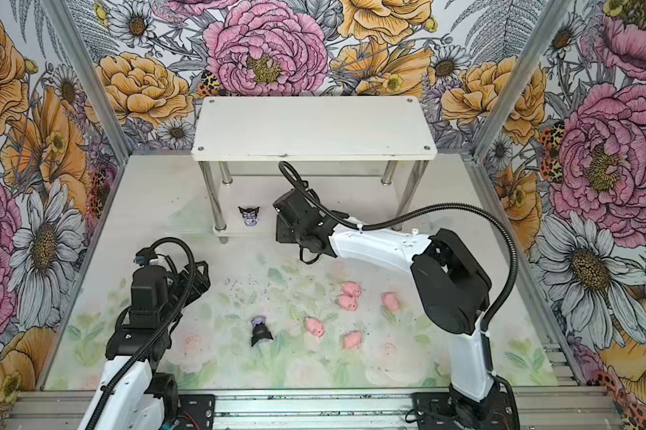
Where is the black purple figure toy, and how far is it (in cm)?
(260, 332), 83.8 cm
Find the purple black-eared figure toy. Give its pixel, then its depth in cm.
(249, 216), 93.0 cm
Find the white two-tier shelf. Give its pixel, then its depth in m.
(226, 131), 0.796 m
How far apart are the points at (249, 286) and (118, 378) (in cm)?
42.3
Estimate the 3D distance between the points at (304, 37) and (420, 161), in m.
0.454
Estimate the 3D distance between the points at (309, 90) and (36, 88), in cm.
68.0
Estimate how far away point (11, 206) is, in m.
0.753
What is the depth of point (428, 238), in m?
0.561
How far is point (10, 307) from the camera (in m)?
0.751
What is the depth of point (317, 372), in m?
0.809
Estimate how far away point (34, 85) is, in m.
0.818
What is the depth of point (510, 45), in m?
0.995
